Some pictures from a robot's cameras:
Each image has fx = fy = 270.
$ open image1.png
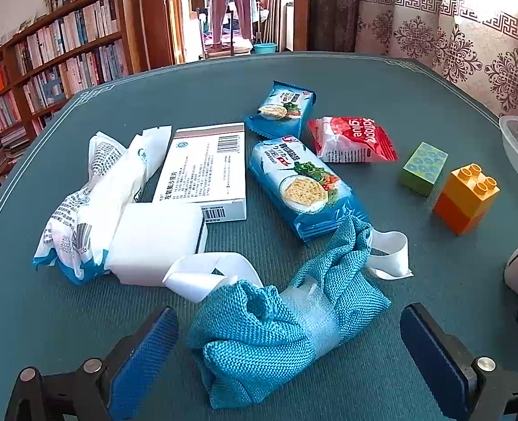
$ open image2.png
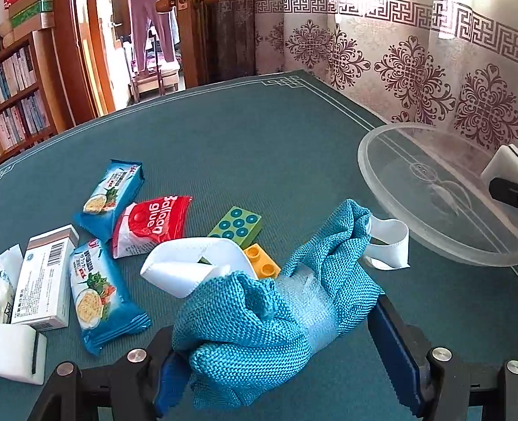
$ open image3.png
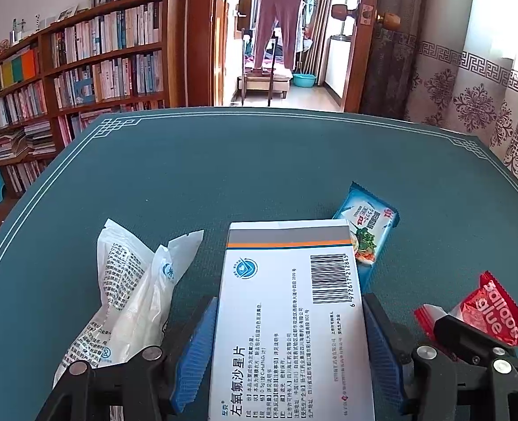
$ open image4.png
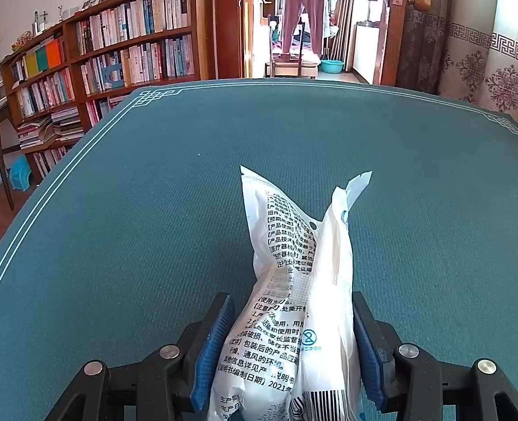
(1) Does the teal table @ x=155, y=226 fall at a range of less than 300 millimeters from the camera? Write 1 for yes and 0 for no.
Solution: 1
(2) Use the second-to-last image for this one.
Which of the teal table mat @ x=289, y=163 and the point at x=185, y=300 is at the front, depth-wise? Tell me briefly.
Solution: I'd say the point at x=185, y=300.
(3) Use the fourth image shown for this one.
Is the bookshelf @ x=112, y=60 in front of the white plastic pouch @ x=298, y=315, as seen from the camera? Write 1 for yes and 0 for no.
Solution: 0
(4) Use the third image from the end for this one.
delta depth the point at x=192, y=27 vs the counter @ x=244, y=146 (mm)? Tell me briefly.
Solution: Roughly 280 millimeters farther from the camera.
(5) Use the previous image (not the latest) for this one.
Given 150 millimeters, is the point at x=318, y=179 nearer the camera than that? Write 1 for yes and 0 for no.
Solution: 0
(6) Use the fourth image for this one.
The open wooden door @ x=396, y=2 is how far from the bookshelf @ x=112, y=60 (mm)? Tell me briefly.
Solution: My estimate is 1348 millimeters.
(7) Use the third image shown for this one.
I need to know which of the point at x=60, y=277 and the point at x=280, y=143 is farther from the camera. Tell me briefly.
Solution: The point at x=280, y=143 is farther.
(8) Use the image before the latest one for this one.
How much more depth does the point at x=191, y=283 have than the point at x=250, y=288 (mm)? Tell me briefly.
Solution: About 68 millimeters further away.
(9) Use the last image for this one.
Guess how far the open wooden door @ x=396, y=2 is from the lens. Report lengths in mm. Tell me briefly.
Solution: The camera is 470 millimeters from the open wooden door @ x=396, y=2.
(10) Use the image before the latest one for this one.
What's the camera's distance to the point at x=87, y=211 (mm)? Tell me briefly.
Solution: That's 243 millimeters.
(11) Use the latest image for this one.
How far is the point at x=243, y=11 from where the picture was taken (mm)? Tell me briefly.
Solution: Looks like 1138 millimeters.
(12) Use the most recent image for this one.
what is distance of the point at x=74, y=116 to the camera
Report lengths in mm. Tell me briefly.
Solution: Its depth is about 1339 millimeters.
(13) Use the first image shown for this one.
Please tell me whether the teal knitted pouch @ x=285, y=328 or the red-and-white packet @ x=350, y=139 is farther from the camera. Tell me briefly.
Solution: The red-and-white packet is the farther one.
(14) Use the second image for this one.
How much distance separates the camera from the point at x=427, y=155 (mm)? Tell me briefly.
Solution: Roughly 311 millimeters.
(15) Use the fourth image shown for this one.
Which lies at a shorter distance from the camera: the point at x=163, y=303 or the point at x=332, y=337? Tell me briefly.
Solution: The point at x=332, y=337 is closer to the camera.
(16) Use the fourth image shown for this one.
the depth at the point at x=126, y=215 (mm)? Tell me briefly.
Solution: 203 millimeters or so.
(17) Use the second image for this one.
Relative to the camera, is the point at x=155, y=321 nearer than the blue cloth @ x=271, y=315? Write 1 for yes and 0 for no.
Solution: 0
